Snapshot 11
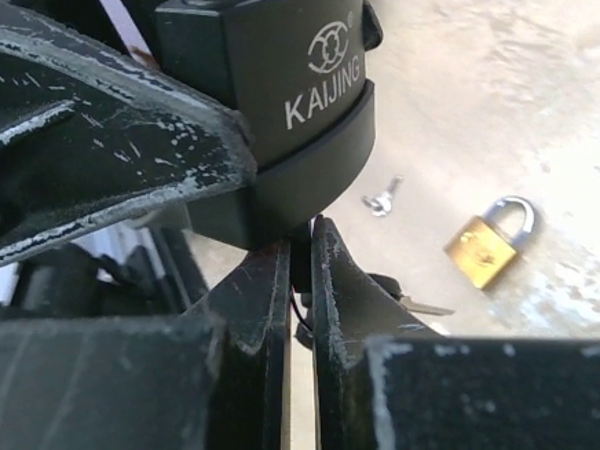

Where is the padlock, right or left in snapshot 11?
Right
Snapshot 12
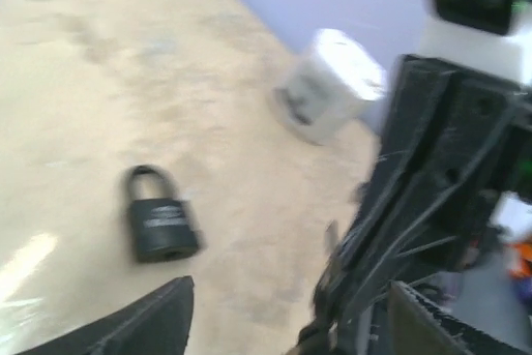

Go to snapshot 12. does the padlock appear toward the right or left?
Left
